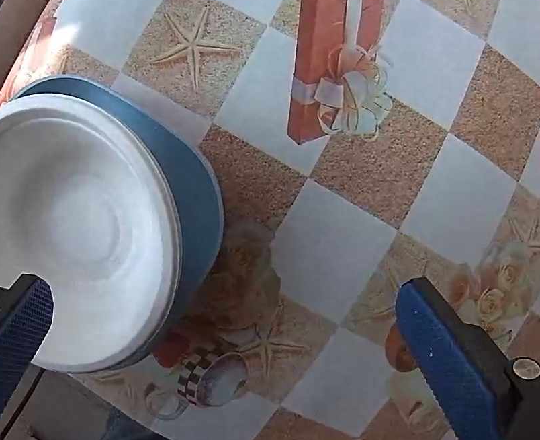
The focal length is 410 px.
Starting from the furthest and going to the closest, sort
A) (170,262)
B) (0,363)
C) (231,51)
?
(231,51) → (170,262) → (0,363)

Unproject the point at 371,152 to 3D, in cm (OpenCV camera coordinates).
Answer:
(5.9, -3.8, 23.0)

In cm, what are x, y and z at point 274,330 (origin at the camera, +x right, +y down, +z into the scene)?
(0.4, 6.6, 24.0)

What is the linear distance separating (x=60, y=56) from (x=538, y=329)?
1.250 ft

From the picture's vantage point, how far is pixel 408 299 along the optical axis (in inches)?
4.09

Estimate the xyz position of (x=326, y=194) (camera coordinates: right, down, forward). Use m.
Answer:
(0.032, -0.014, 0.232)

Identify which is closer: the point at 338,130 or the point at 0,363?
the point at 0,363

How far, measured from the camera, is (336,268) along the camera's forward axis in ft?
0.78

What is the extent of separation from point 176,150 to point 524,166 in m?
0.22

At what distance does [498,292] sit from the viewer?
0.25 m

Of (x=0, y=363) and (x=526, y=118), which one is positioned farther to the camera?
(x=526, y=118)

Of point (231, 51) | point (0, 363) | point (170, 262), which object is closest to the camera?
point (0, 363)

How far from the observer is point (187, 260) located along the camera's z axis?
0.631ft

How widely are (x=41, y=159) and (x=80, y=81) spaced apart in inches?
1.84

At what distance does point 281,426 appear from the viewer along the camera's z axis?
0.25 meters

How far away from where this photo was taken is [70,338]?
175 millimetres

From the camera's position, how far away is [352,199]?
0.23 m

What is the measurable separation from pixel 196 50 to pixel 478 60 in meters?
0.18

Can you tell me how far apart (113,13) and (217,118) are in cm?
9.4

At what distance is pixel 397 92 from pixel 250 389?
0.20 m

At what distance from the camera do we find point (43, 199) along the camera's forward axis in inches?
7.41

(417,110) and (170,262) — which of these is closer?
(170,262)

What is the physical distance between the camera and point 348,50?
0.22 m
